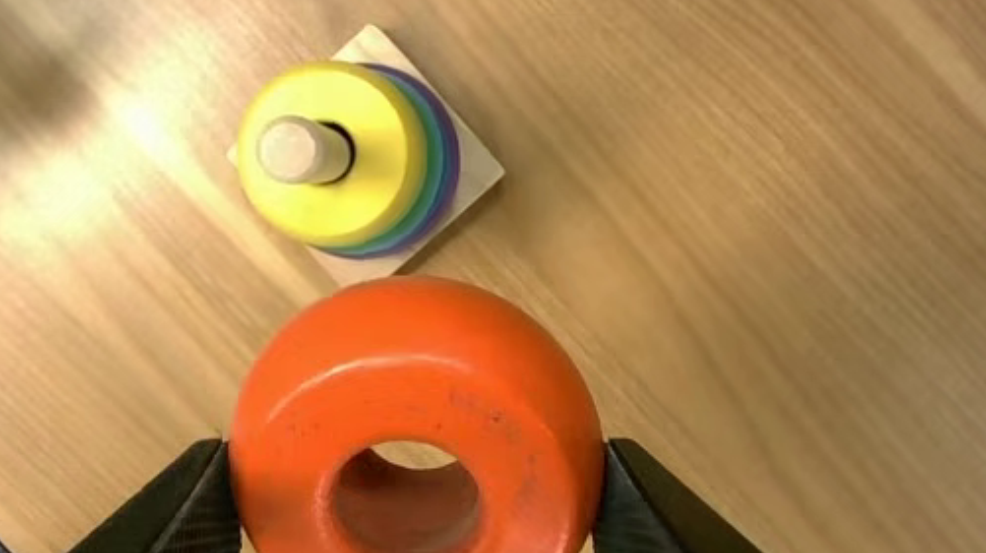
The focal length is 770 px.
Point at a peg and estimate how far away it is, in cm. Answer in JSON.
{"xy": [306, 148], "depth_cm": 15.2}
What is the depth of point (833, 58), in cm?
33.1
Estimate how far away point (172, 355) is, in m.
0.34
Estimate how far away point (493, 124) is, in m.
0.34
